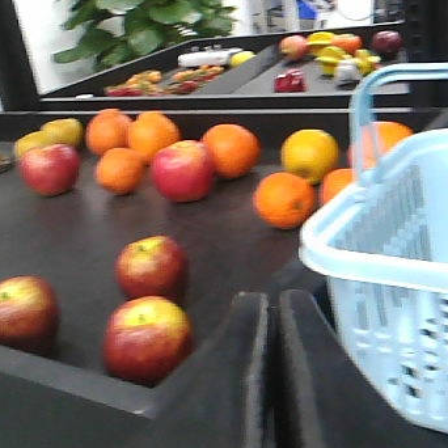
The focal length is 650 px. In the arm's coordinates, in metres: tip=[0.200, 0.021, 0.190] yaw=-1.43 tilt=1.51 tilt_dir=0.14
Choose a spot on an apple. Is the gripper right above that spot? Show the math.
Apple: pixel (147, 342)
Where the gripper would land: below the picture
Offset right in the picture ≈ -0.124 m
Offset up in the picture ≈ 0.329 m
Picture right, in the arm's axes = (cos(yaw), sin(yaw)) = (cos(-1.43), sin(-1.43)) = (0.140, -0.990)
Picture up, in the arm's axes = (-sin(yaw), cos(yaw)) = (0.990, 0.140)
Move = offset right × picture right + offset up × picture up = -0.124 × (0.140, -0.990) + 0.329 × (0.990, 0.140) = (0.308, 0.169) m
Goal = tip + move = (0.200, 0.021) + (0.308, 0.169) = (0.508, 0.190) m
Length of the move = √(0.308² + 0.169²) = 0.351 m
Lined up (within 0.02 m)? 0.351 ≥ 0.02, so no
